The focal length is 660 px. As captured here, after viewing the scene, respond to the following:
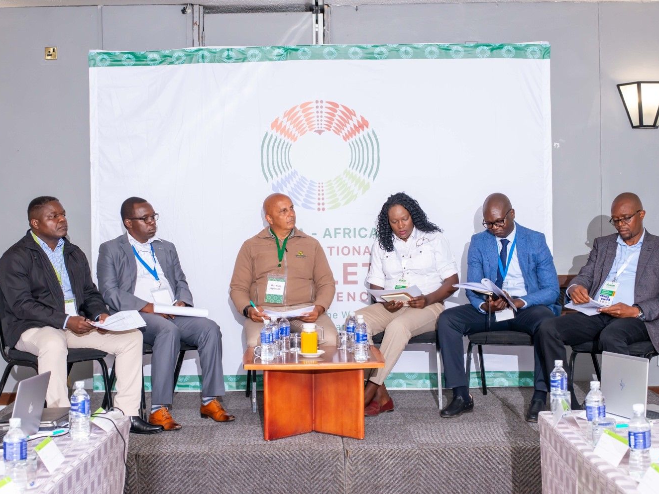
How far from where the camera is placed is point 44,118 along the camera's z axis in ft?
15.7

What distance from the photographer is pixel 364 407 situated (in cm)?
347

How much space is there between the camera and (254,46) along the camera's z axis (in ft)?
15.4

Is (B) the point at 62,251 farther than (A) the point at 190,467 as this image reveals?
Yes

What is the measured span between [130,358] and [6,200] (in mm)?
1960

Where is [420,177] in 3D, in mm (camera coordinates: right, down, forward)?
(643, -487, 4658)

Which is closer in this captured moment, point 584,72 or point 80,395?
point 80,395

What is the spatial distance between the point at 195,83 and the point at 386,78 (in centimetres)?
135

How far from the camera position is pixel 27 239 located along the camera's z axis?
3670 millimetres

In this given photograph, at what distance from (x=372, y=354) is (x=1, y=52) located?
355cm

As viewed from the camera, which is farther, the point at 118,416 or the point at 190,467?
the point at 190,467

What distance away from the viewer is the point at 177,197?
4.63 m

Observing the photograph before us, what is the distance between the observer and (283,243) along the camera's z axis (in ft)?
14.2

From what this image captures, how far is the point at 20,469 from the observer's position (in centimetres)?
180

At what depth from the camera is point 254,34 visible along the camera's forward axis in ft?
15.8

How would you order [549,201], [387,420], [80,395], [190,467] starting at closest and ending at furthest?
[80,395], [190,467], [387,420], [549,201]

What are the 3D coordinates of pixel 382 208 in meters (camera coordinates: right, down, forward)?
(0.37, -0.26, 4.55)

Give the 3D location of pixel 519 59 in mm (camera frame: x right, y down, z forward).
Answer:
(1326, -1308, 4621)

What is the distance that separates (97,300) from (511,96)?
308 cm

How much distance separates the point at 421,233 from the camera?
174 inches

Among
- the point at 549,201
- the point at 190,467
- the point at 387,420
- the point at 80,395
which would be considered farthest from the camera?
the point at 549,201

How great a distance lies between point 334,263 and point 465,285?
43.6 inches

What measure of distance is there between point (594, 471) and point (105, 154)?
12.5 ft
